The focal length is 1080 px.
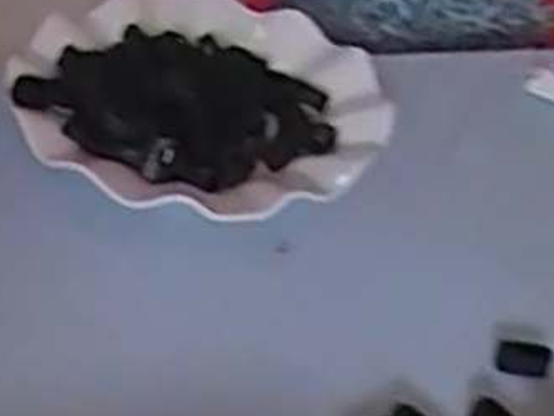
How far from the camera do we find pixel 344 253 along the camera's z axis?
471 millimetres

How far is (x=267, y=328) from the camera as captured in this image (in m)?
0.516

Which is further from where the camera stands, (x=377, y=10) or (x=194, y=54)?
(x=377, y=10)

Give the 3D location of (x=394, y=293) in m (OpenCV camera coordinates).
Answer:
(0.051, 0.037, 0.476)

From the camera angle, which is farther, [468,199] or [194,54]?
[468,199]

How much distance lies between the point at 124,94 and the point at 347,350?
6.49 inches

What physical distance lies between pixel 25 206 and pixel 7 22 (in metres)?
0.284

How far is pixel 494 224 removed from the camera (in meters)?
0.627

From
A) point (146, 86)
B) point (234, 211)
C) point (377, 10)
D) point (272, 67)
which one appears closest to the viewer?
point (234, 211)

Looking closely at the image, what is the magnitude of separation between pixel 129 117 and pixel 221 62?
0.264 ft

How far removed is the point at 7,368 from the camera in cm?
60.7

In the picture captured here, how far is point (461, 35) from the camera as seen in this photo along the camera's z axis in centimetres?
73.1

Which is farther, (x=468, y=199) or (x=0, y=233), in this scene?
(x=468, y=199)

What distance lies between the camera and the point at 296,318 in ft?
1.658

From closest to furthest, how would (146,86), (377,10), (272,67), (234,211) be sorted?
(234,211) < (146,86) < (272,67) < (377,10)

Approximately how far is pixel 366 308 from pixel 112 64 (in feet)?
0.586

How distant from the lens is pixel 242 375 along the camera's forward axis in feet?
1.774

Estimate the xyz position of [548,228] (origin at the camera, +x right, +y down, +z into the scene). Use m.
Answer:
(0.147, 0.011, 0.609)

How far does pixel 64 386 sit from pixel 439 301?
0.236m

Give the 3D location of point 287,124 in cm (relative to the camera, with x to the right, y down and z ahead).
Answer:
(0.5, -4.1, 54.1)

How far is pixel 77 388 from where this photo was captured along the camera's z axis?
0.591 metres

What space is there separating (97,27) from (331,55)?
12.6cm

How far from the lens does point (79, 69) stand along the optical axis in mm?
535
